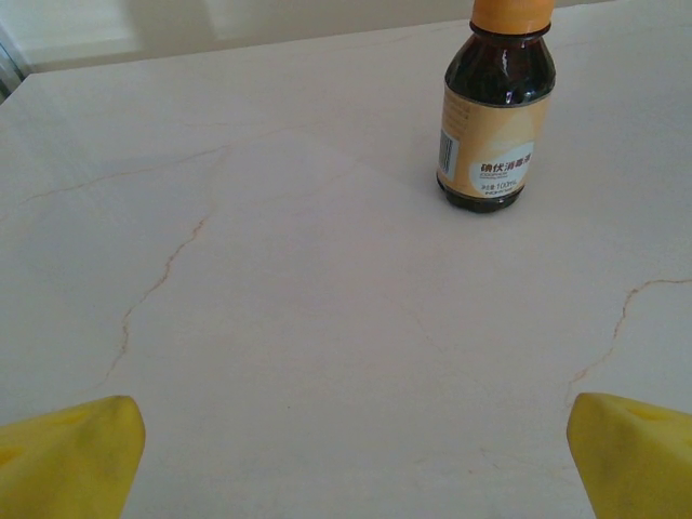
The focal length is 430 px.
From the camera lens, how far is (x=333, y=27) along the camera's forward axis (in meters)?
0.399

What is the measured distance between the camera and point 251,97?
1.057 ft

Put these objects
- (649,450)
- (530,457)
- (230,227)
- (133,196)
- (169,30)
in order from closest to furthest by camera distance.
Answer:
(649,450)
(530,457)
(230,227)
(133,196)
(169,30)

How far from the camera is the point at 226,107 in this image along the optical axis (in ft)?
1.038

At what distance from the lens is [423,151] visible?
0.256m

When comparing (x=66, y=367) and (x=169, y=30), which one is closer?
(x=66, y=367)

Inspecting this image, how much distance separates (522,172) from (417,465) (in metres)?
0.139

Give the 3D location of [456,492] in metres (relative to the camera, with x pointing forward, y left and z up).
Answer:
(0.138, -0.036, -0.076)

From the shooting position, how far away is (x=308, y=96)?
0.314 metres

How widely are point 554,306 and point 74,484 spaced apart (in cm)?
17.2

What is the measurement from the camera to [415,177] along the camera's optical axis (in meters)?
0.241

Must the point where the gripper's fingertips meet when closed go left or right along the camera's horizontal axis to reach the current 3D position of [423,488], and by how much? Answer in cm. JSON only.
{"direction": "right", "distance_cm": 2.4}

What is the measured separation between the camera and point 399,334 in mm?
178

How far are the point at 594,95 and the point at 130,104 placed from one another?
1.118 feet

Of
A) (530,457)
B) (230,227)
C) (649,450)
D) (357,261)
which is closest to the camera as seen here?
(649,450)

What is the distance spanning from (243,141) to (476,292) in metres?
0.185

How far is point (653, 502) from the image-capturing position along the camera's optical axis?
7.0cm

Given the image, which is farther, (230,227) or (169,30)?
(169,30)

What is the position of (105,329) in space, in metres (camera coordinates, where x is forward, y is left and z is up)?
(0.196, 0.112, -0.033)

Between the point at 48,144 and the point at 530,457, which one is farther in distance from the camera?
the point at 48,144

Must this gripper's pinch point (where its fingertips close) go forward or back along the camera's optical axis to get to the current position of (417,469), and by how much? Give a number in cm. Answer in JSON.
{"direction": "forward", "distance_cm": 5.0}

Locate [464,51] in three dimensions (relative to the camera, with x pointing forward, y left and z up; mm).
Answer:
(174, -49, 86)

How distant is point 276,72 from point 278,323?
0.788 ft

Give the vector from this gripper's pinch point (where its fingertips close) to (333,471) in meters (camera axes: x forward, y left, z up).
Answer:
(0.052, 0.006, -0.039)

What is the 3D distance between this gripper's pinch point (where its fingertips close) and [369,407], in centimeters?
6.9

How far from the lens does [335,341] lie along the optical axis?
0.179 meters

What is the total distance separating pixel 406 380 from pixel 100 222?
0.198m
